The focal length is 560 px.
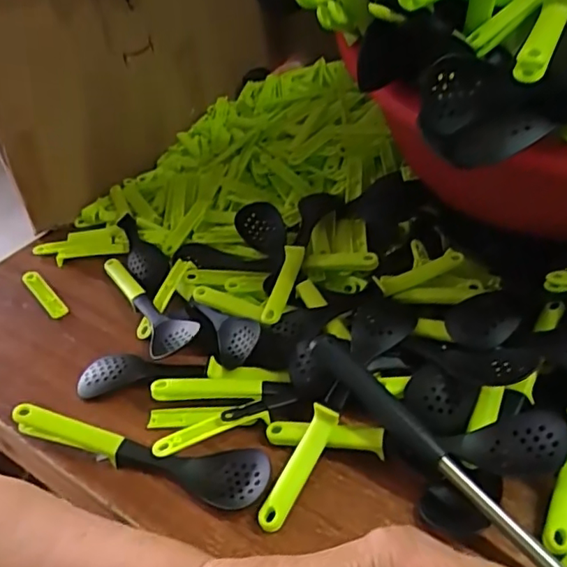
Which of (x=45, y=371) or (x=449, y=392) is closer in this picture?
(x=449, y=392)

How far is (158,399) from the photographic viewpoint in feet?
1.270

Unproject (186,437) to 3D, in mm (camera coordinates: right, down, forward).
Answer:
(-62, 98, 355)

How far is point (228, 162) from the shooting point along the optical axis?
0.581 metres

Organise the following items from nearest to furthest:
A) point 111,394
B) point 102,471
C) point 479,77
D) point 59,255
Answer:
point 479,77 → point 102,471 → point 111,394 → point 59,255

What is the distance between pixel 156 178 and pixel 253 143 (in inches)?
4.27

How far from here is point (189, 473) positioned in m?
0.349

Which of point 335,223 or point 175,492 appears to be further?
point 335,223

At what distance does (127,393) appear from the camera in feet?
1.333

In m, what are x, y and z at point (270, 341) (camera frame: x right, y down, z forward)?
(-0.009, 0.042, 0.403)

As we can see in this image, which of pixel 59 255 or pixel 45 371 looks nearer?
pixel 45 371

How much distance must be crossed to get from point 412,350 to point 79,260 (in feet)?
1.110

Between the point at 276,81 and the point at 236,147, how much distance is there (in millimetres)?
134

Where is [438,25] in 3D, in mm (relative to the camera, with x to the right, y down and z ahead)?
(96, -161, 347)

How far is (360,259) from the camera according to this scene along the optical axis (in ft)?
1.486

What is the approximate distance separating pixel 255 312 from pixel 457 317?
5.79 inches

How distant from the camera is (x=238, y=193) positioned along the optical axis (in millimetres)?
544

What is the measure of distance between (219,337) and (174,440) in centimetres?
10.3

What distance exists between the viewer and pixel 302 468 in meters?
0.332

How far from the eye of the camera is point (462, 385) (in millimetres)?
344

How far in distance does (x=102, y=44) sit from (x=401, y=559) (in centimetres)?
59.4

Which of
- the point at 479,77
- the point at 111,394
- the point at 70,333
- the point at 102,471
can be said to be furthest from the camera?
the point at 70,333

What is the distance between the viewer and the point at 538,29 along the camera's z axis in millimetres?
299
